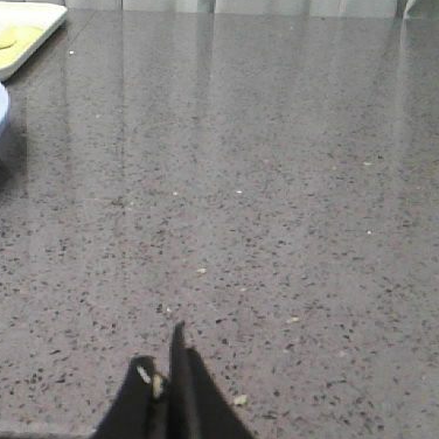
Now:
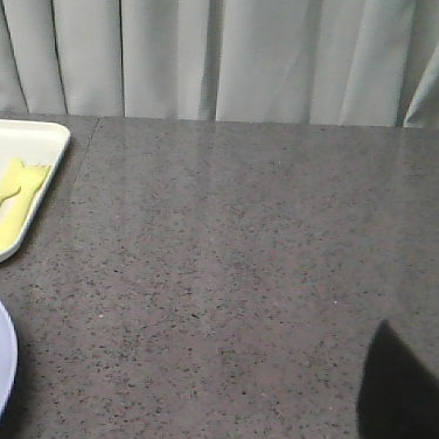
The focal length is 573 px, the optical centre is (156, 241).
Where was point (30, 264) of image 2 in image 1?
[26, 87]
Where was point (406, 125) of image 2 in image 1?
[407, 17]
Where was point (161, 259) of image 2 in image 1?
[160, 86]
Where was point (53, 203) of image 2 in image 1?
[49, 54]
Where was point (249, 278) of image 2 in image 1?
[249, 98]
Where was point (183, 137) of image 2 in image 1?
[182, 22]
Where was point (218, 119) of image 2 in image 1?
[217, 12]
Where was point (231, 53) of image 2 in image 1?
out of view
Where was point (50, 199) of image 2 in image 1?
[47, 52]
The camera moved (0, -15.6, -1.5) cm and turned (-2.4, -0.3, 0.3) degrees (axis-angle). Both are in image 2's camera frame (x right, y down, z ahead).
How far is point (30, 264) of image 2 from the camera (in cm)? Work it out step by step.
Same point in image 1: (26, 87)
Lens distortion: small
Corrected for the turn = (26, 87) rotated by (2.4, 0.3, -0.3) degrees = (27, 62)
Disparity in y = 62 − 264 = -202 px
Pixels from centre = 62 − 241 = -179 px
Depth = (focal length × move down − pixels from centre × move ahead) ÷ disparity = (573 × (-15.6) − (-179) × (-1.5)) ÷ (-202) = (-8938.8 − 268.5) ÷ (-202) = -9207.3 ÷ (-202) = 45.6 cm
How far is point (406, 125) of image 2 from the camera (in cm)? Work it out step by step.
Same point in image 1: (407, 17)
Lens distortion: small
Corrected for the turn = (407, 17) rotated by (2.4, 0.3, -0.3) degrees = (414, -13)
Disparity in y = -13 − 125 = -138 px
Pixels from centre = -13 − 241 = -254 px
Depth = (focal length × move down − pixels from centre × move ahead) ÷ disparity = (573 × (-15.6) − (-254) × (-1.5)) ÷ (-138) = (-8938.8 − 381) ÷ (-138) = -9319.8 ÷ (-138) = 67.5 cm
